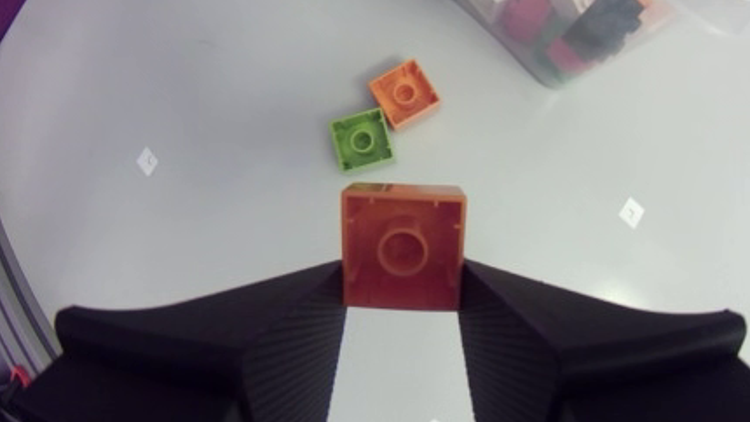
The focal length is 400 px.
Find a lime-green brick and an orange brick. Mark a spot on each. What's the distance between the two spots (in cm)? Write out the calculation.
Lime-green brick: at (361, 138), depth ≈ 23.4 cm
Orange brick: at (407, 93), depth ≈ 23.6 cm
Gap across the image ≈ 3.8 cm
Depth gap = 23.6 − 23.4 = 0.2 cm
Distance = √(gap across the image² + depth gap²) = √(3.8² + 0.2²) = 3.8 cm
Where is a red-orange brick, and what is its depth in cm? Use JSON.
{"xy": [403, 241], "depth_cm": 10.2}
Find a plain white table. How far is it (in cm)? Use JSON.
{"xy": [178, 46], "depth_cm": 26.6}
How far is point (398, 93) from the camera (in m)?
0.23
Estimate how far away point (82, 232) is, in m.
0.25
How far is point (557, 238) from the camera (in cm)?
23.3
